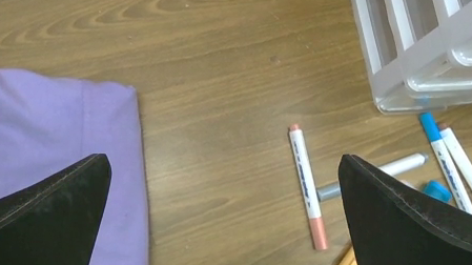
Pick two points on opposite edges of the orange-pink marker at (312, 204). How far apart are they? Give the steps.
Real span: about 12.2 cm
Edge pixels: (294, 124), (322, 249)
Apparent span = sqrt((322 - 294)^2 + (249 - 124)^2) = 128 px
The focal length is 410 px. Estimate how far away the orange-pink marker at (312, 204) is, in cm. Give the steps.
Distance = focal length * real span / apparent span = 410 * 12.2 / 128 = 39.1 cm
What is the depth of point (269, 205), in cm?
39.8
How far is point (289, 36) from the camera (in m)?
0.444
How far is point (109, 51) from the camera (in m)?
0.417
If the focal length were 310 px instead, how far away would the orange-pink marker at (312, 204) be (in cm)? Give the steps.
Distance = focal length * real span / apparent span = 310 * 12.2 / 128 = 29.5 cm
